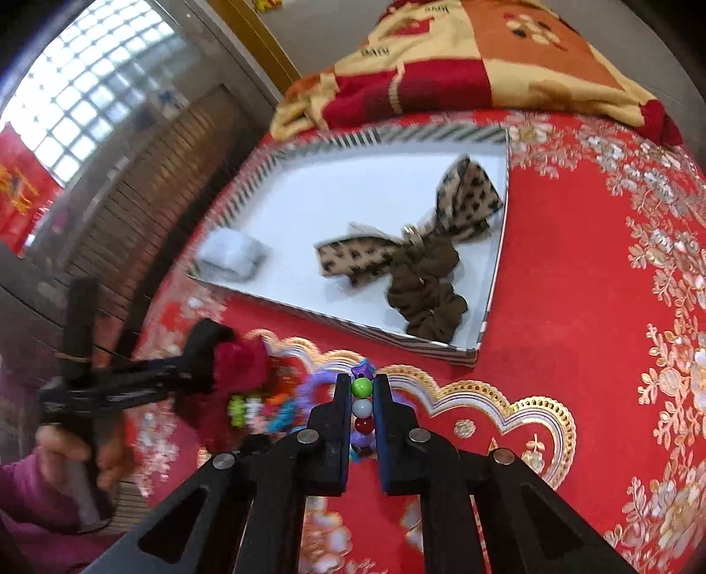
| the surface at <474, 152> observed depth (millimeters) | 228 |
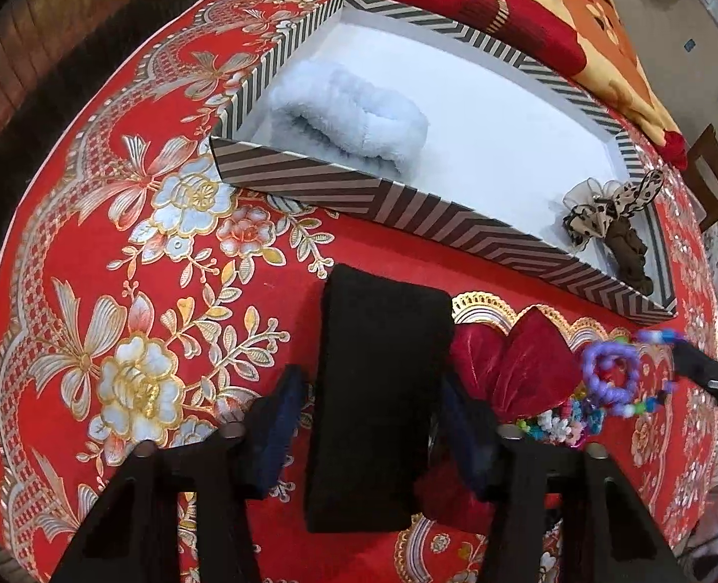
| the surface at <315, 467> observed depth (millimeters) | 96 |
